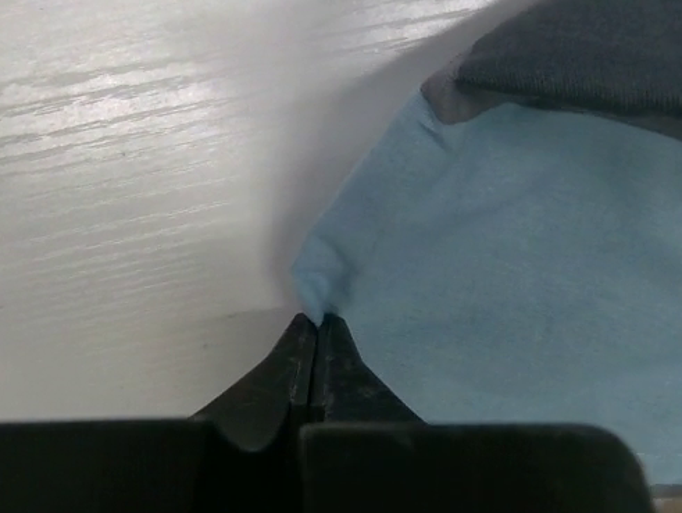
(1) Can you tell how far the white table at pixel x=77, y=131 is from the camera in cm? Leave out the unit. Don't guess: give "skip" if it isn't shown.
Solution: 13
